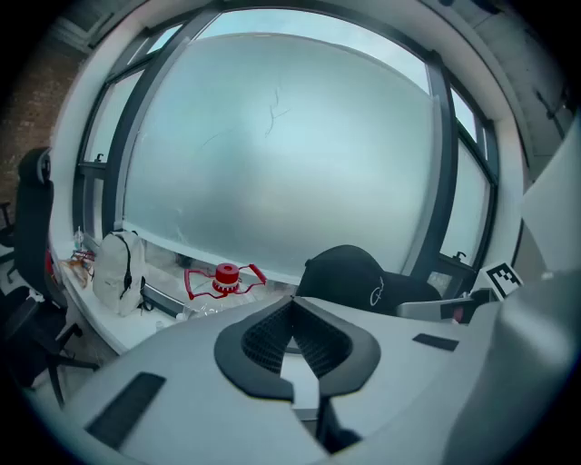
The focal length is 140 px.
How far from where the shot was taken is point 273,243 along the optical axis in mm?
546

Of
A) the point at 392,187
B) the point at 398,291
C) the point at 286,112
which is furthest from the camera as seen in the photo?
the point at 392,187

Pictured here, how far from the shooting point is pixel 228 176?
0.476m

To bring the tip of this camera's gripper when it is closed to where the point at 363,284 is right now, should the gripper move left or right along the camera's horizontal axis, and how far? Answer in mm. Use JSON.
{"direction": "right", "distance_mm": 93}

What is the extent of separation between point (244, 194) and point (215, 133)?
0.284 meters

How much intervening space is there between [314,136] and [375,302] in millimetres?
557

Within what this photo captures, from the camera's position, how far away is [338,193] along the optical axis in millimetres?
518

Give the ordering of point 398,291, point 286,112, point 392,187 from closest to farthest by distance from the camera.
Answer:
point 398,291 → point 286,112 → point 392,187

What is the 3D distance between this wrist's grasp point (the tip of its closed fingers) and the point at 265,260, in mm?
468

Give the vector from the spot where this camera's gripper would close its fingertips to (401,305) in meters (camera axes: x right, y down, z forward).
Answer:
(0.143, 0.048, 0.031)

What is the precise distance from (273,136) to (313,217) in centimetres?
34.9

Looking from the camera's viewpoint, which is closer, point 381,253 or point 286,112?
point 286,112

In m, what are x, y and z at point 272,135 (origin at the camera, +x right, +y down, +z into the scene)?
(-0.065, -0.359, 0.455)

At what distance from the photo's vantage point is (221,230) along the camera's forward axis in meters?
0.518

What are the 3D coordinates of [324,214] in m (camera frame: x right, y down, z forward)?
(0.137, -0.063, 0.533)

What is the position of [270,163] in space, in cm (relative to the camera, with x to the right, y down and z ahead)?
(-7.5, -25.2, 47.8)

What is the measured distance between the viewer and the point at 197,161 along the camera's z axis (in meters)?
0.451

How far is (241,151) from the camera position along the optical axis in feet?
1.507

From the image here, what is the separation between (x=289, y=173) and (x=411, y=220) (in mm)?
649

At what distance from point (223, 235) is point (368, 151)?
699 millimetres

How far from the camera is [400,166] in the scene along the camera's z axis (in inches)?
19.96

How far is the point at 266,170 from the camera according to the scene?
0.483 meters

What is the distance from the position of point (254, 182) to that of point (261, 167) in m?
0.061

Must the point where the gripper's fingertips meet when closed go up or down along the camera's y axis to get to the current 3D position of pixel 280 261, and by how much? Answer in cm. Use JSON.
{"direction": "down", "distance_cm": 7.5}

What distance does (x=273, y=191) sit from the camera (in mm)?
501

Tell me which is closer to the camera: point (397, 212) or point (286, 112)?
point (286, 112)

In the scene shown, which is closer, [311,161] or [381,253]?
[311,161]
